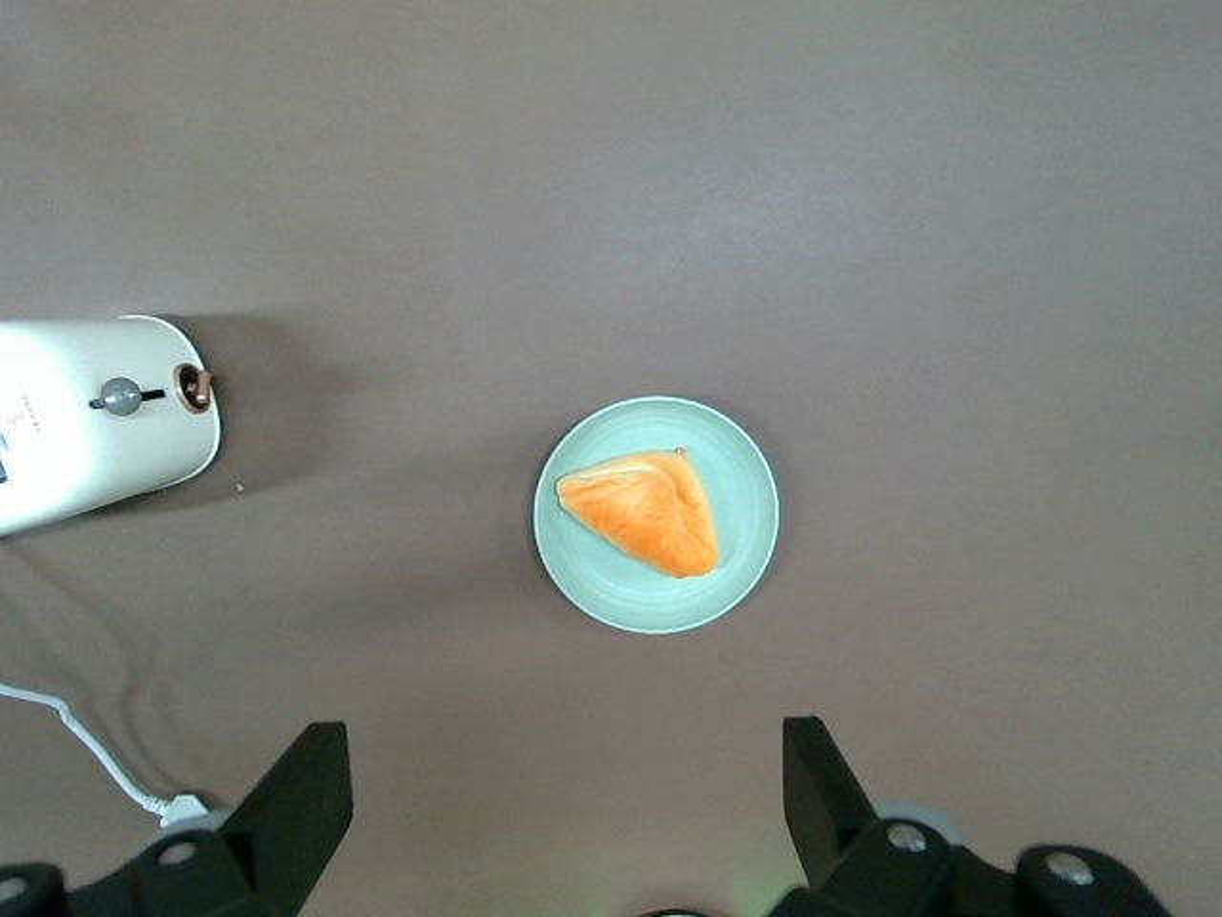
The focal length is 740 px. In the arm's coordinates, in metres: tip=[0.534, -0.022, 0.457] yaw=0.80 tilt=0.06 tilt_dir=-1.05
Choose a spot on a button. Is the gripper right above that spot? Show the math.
Button: pixel (121, 398)
Spot straight below the gripper: (618, 423)
Error right in the picture ≈ -0.312 m
Error up in the picture ≈ 0.043 m
Picture right, in the arm's axes = (cos(yaw), sin(yaw)) = (cos(0.80), sin(0.80)) = (0.697, 0.717)
Picture up, in the arm's axes = (-sin(yaw), cos(yaw)) = (-0.717, 0.697)
Move = error right × picture right + error up × picture up = -0.312 × (0.697, 0.717) + 0.043 × (-0.717, 0.697) = (-0.248, -0.194) m
Goal = tip + move = (0.534, -0.022) + (-0.248, -0.194) = (0.286, -0.216) m
Distance to move = √((-0.248)² + (-0.194)²) = 0.315 m
Lined up (within 0.02 m)? 0.315 ≥ 0.02, so no
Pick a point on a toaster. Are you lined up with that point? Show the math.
Toaster: pixel (96, 430)
Spot straight below the gripper: (618, 423)
Error right in the picture ≈ -0.327 m
Error up in the picture ≈ 0.022 m
Picture right, in the arm's axes = (cos(yaw), sin(yaw)) = (cos(0.80), sin(0.80)) = (0.697, 0.717)
Picture up, in the arm's axes = (-sin(yaw), cos(yaw)) = (-0.717, 0.697)
Move = error right × picture right + error up × picture up = -0.327 × (0.697, 0.717) + 0.022 × (-0.717, 0.697) = (-0.244, -0.219) m
Goal = tip + move = (0.534, -0.022) + (-0.244, -0.219) = (0.290, -0.241) m
Distance to move = √((-0.244)² + (-0.219)²) = 0.328 m
Lined up (within 0.02 m)? 0.328 ≥ 0.02, so no
